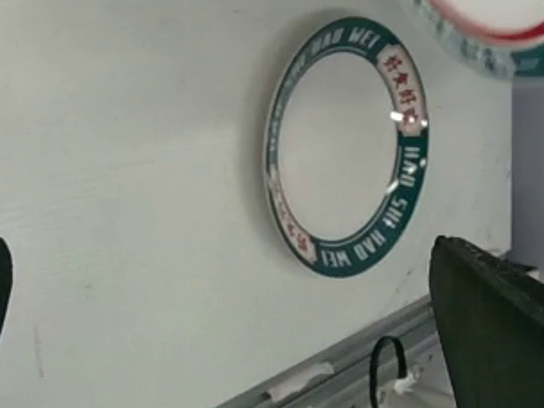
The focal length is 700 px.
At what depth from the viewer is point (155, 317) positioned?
44.7cm

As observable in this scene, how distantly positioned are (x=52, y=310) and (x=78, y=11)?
167mm

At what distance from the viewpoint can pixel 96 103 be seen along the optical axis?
396mm

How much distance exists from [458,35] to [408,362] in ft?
1.294

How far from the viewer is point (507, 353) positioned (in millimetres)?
111

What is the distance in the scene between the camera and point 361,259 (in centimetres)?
57.1

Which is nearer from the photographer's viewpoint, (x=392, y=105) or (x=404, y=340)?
(x=392, y=105)

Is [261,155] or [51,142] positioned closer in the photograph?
[51,142]

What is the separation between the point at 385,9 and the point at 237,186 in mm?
213

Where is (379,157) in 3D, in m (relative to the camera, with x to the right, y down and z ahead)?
(0.090, -0.040, 0.593)

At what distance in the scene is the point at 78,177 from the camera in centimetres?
39.5

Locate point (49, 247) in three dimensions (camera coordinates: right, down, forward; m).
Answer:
(-0.124, 0.024, 0.387)

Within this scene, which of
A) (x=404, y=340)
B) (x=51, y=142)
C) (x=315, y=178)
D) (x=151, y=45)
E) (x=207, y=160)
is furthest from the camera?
(x=404, y=340)

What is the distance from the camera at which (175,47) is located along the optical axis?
1.415 ft

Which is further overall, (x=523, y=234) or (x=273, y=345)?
(x=523, y=234)

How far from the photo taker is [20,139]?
36.7 centimetres

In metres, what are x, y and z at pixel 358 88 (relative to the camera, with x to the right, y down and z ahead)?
(0.068, -0.092, 0.562)

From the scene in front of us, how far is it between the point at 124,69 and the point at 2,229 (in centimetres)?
11.6

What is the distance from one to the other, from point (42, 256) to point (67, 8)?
13.7 cm

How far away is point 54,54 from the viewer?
0.374m

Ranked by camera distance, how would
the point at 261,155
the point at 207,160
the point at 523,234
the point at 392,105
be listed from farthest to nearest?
the point at 523,234, the point at 392,105, the point at 261,155, the point at 207,160

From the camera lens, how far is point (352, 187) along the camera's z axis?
0.572 metres

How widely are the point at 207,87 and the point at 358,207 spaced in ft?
0.607
